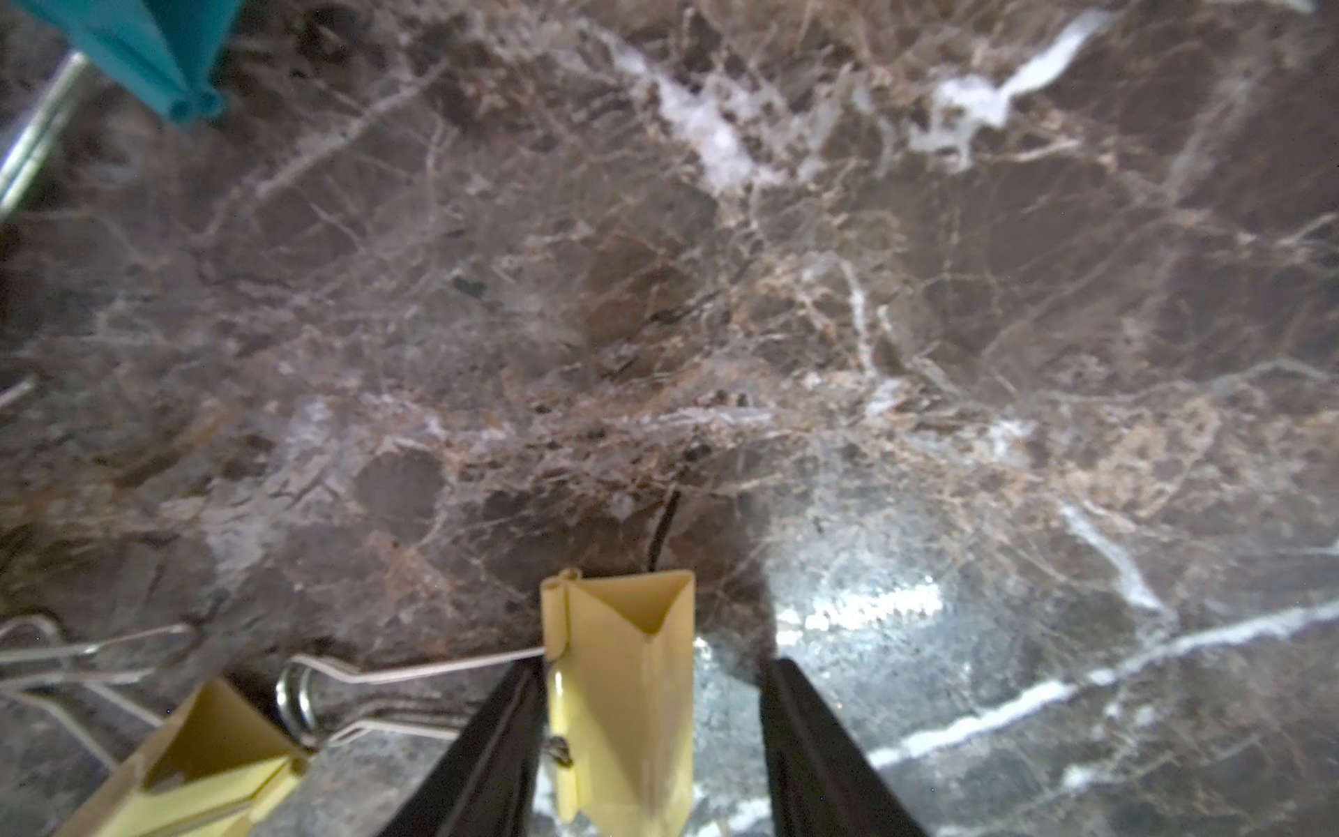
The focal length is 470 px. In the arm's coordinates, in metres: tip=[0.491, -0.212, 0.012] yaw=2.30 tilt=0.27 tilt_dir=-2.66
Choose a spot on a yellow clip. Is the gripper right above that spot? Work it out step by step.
Yellow clip: pixel (597, 612)
Where the gripper would land: (654, 683)
Offset right in the image: about -0.010 m
Offset up in the image: about 0.020 m
Image right, in the arm's axes = (cos(yaw), sin(yaw)) = (cos(2.30), sin(2.30)) = (-0.666, 0.746)
Image up, in the arm's axes = (-sin(yaw), cos(yaw)) = (-0.746, -0.666)
Move = offset right * image right + offset up * image up = -0.010 * (-0.666, 0.746) + 0.020 * (-0.746, -0.666) = (-0.008, -0.021) m
Target = tip + move = (0.491, -0.212) + (-0.008, -0.021) = (0.483, -0.233) m
Length of the move = sqrt((-0.008)^2 + (-0.021)^2) = 0.022 m
Lined up (within 0.02 m)? 0.022 >= 0.02, so no
